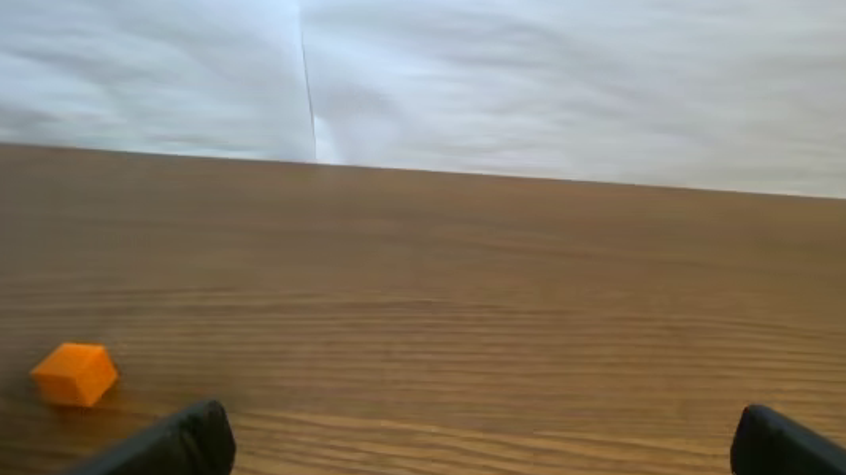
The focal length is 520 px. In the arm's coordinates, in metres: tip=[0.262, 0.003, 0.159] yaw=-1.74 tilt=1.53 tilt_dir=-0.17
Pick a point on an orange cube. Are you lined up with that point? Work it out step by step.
Orange cube: at (75, 375)
Where the gripper would land if lowered straight down: below the image
Error right in the image ≈ -0.237 m
Error up in the image ≈ 0.156 m
Image right, in the arm's axes = (cos(yaw), sin(yaw)) = (cos(-1.74), sin(-1.74)) = (-0.168, -0.986)
Image up, in the arm's axes = (-sin(yaw), cos(yaw)) = (0.986, -0.168)
Move = error right * image right + error up * image up = -0.237 * (-0.168, -0.986) + 0.156 * (0.986, -0.168) = (0.194, 0.207) m
Goal = tip + move = (0.262, 0.003) + (0.194, 0.207) = (0.456, 0.210) m
Distance to move = sqrt(0.194^2 + 0.207^2) = 0.284 m
Lined up (within 0.02 m)? 0.284 >= 0.02, so no
